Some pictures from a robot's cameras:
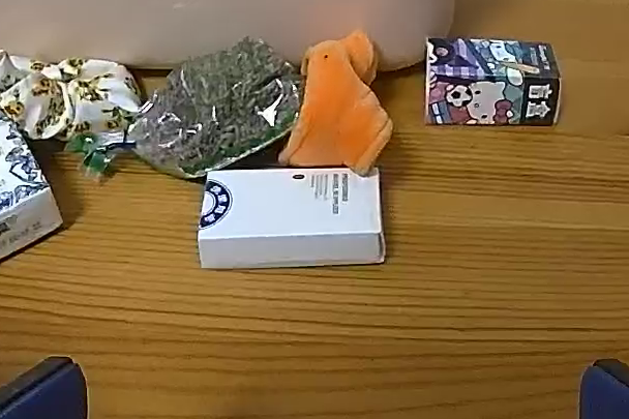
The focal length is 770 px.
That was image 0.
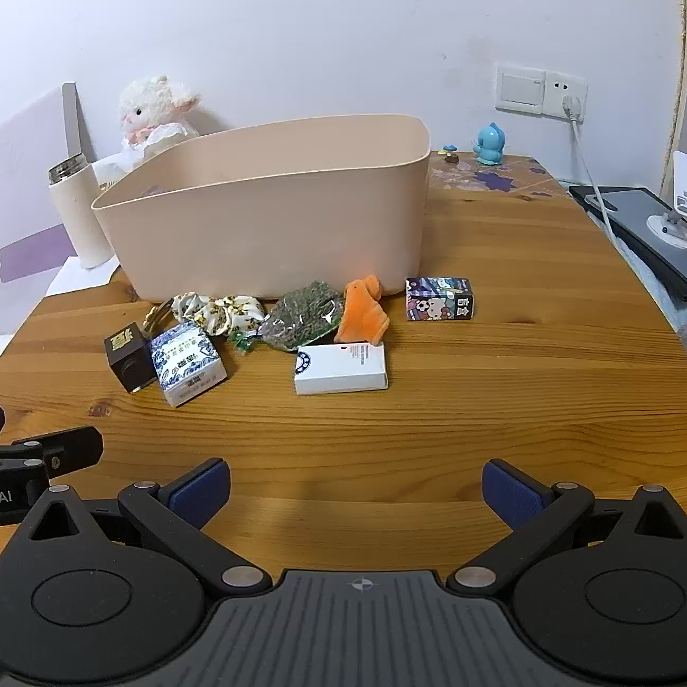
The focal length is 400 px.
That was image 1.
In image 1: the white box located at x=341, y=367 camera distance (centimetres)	25.5
